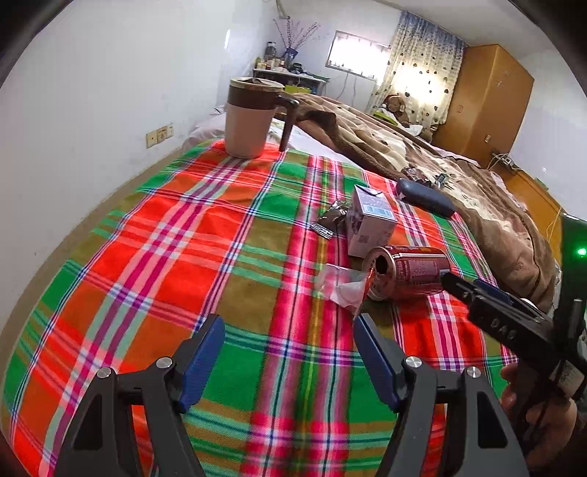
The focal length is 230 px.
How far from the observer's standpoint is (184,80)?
96.4 cm

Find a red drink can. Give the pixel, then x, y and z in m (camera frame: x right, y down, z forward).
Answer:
(407, 273), at (0.097, 0.014, 0.168)

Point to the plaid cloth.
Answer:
[220,257]

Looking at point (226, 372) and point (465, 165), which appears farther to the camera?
point (465, 165)

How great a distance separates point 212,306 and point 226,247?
0.063 metres

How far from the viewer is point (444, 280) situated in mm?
173

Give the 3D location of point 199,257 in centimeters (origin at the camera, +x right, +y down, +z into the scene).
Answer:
(-8.0, 0.0, 18.8)

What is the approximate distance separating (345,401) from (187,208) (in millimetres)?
239

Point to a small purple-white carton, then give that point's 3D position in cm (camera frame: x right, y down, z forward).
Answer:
(371, 224), at (7.4, -3.0, 19.7)

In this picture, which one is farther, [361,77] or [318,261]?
[361,77]

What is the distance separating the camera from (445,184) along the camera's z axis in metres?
0.786

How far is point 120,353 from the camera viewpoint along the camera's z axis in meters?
0.114

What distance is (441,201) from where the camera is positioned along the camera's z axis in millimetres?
368

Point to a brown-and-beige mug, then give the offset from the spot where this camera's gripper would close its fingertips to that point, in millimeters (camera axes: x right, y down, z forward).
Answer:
[250,117], offset (-62, -248, 164)

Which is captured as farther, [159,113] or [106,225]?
[159,113]

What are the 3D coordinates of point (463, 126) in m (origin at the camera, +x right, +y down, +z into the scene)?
(1.689, -1.287, 1.430)

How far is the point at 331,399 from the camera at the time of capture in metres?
0.130

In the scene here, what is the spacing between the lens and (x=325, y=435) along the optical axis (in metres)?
0.110

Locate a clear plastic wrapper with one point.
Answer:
[345, 290]

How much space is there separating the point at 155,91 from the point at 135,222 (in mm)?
1205

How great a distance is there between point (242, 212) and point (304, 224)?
0.070 meters

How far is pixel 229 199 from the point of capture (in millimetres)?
253

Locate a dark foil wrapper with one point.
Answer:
(332, 217)
